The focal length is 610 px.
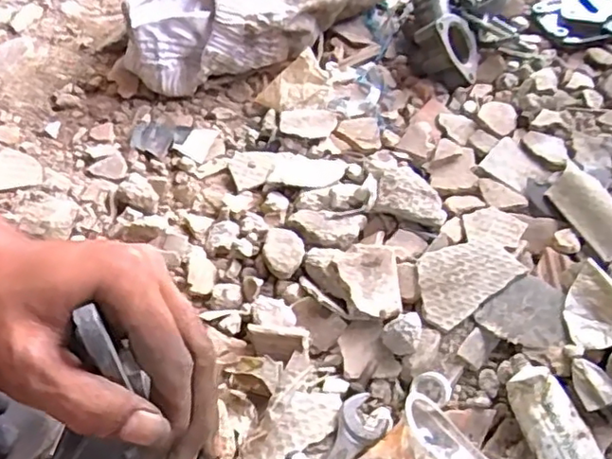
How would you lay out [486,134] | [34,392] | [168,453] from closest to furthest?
[34,392] → [168,453] → [486,134]

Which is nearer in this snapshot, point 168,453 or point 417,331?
point 168,453

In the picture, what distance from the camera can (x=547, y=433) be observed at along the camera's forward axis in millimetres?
390

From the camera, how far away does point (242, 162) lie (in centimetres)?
56.8

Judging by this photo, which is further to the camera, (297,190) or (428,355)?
(297,190)

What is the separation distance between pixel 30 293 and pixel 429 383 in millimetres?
287

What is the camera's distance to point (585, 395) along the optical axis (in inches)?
16.10

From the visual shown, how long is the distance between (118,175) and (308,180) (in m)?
0.17

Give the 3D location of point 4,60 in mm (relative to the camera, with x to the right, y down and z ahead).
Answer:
(-300, -168, 626)

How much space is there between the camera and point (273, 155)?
0.57 metres

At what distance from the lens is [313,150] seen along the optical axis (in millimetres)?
570

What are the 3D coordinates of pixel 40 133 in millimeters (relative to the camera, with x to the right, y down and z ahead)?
(-246, -88, 580)

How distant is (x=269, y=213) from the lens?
0.53 m

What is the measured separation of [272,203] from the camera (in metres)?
0.54

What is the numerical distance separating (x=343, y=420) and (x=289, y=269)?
13.4 cm

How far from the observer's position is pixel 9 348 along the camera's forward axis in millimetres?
228

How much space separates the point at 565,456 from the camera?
0.38 meters

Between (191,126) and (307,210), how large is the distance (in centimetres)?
15.5

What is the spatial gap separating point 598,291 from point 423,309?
0.13 meters

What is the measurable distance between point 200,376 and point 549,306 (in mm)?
302

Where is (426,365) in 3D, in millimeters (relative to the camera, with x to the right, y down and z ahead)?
(90, 101, 445)

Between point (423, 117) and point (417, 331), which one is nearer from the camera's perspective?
point (417, 331)

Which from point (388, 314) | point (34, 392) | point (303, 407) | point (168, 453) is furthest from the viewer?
point (388, 314)
